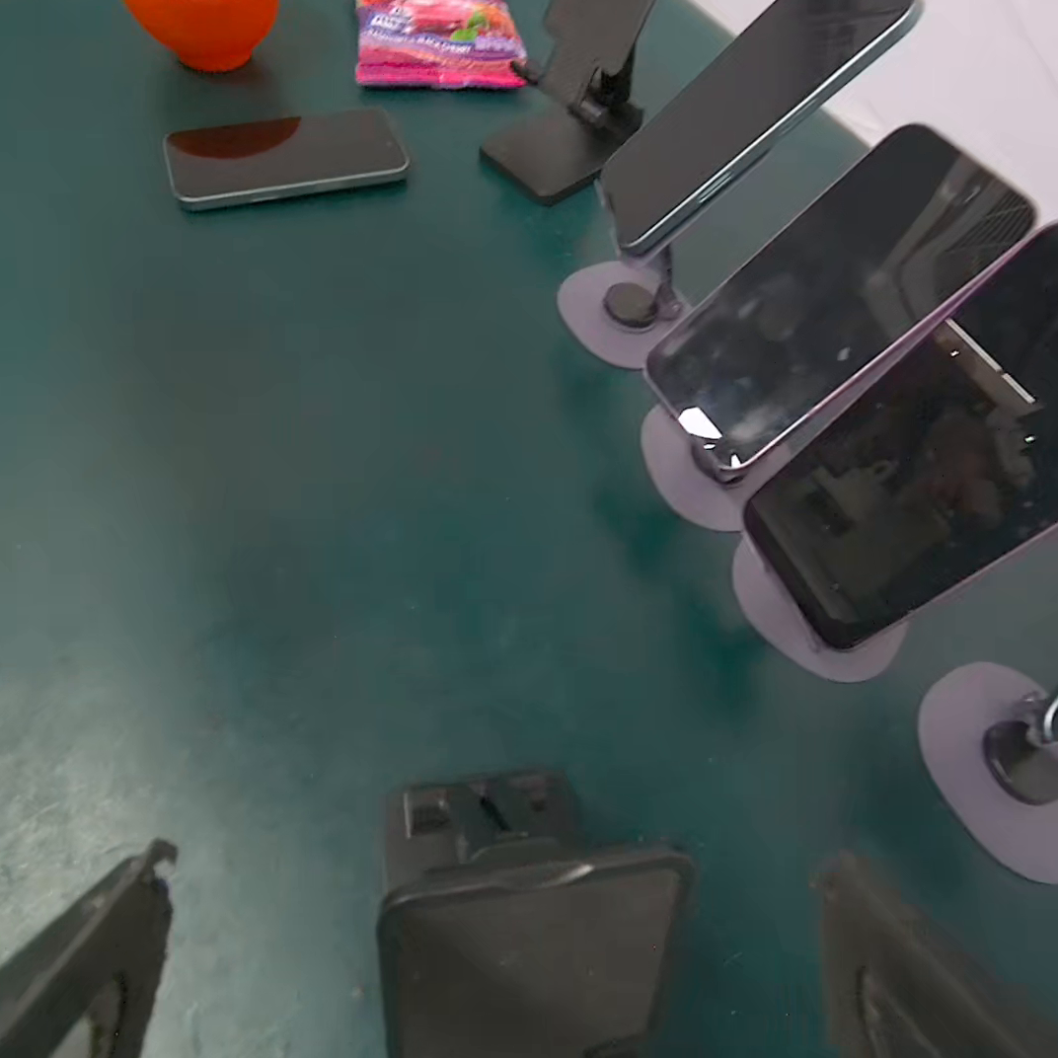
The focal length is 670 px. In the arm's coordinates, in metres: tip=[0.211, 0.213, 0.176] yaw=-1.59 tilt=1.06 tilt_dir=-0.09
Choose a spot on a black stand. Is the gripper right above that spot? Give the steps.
Black stand: pixel (527, 956)
Where the gripper would land: (456, 918)
Offset right in the image ≈ 0.017 m
Offset up in the image ≈ -0.006 m
Image right, in the arm's axes = (cos(yaw), sin(yaw)) = (cos(-1.59), sin(-1.59)) = (-0.019, -1.000)
Image up, in the arm's axes = (-sin(yaw), cos(yaw)) = (1.000, -0.019)
Move = offset right · image right + offset up · image up = 0.017 · (-0.019, -1.000) + (-0.006) · (1.000, -0.019) = (-0.006, -0.017) m
New position = tip + move = (0.211, 0.213) + (-0.006, -0.017) = (0.205, 0.196) m
Distance to move = √((-0.006)² + (-0.017)²) = 0.018 m
Lined up (within 0.02 m)? 0.018 < 0.02, so yes
